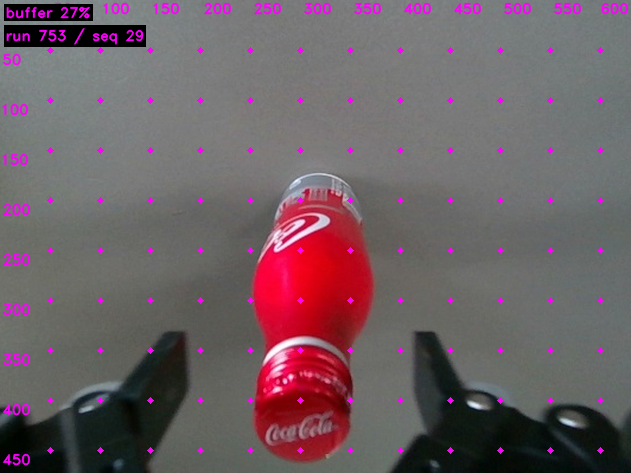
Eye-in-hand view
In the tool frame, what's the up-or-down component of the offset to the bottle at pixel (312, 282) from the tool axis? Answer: I'd say 2.1 cm up.
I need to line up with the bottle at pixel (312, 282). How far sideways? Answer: Around 0.6 cm to the right.
